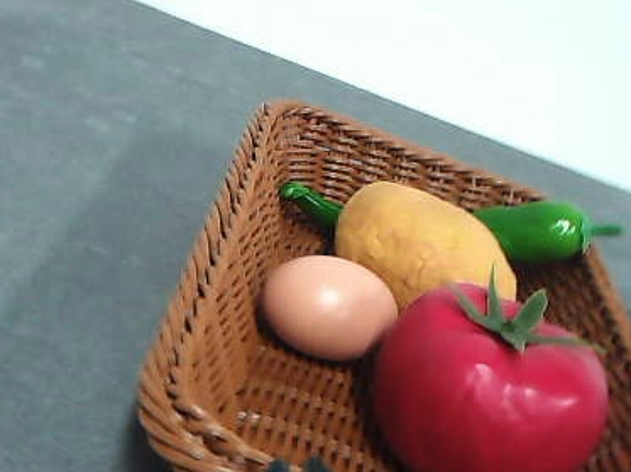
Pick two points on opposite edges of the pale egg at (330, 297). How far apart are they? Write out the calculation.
Actual size: about 4.6 cm
Opposite edges: (288, 346), (359, 264)
Apparent size = sqrt((359 - 288)^2 + (346 - 264)^2) = 108 px
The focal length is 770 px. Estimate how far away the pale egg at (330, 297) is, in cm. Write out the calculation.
Distance from the camera = focal length * actual size / apparent size = 770 * 4.6 / 108 = 32.8 cm
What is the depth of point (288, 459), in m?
0.285
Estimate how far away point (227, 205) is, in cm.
31.0
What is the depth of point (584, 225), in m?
0.403
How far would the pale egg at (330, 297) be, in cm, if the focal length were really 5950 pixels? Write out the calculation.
Distance from the camera = focal length * actual size / apparent size = 5950 * 4.6 / 108 = 253.4 cm
